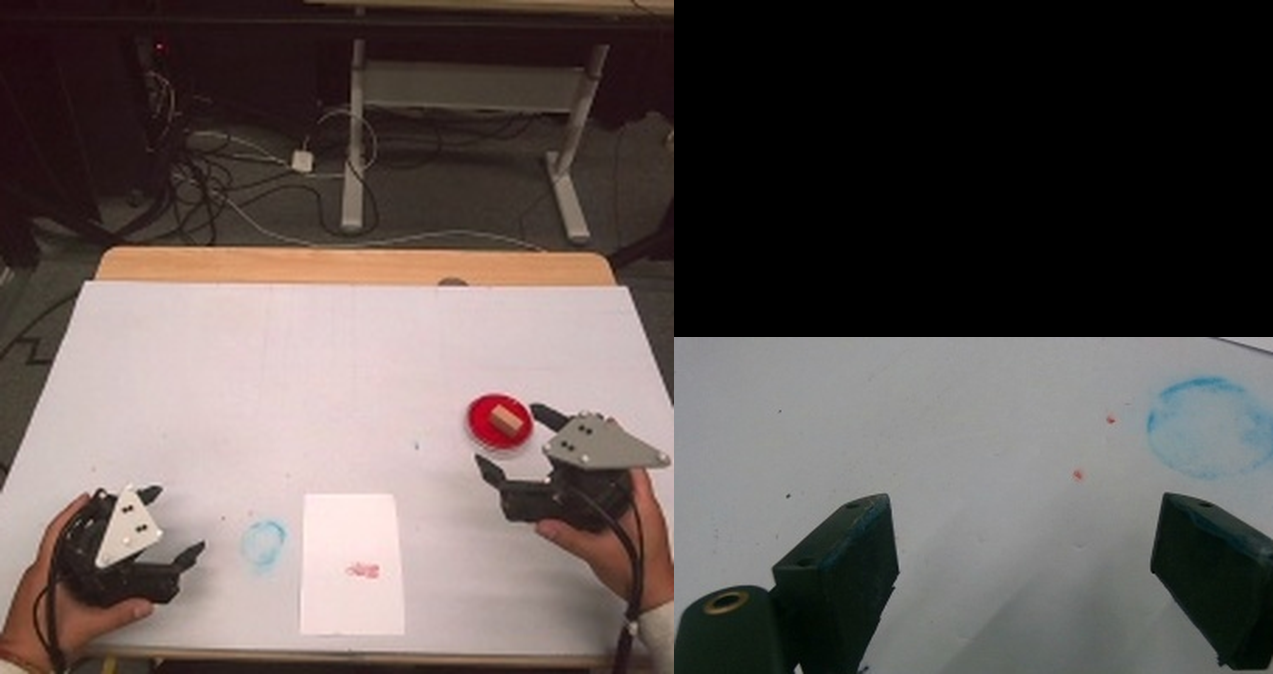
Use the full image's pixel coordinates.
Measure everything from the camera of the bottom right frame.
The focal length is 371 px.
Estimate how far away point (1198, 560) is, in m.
0.087
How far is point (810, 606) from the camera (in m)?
0.073
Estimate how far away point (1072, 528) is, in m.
0.133
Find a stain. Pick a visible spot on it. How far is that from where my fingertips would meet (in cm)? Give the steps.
Where the fingertips would meet: pixel (1022, 525), depth ~ 10.8 cm
Stain: pixel (1214, 465), depth ~ 13.2 cm
Ahead = object depth - fingertip depth = 13.2 - 10.8 = 2.4 cm
Right of the fingertips ~ 7.0 cm
Down from the fingertips ~ -2.3 cm
Distance = sqrt(ahead**2 + right**2 + down**2) = sqrt(2.4**2 + 7.0**2 + (-2.3)**2) = 7.7 cm
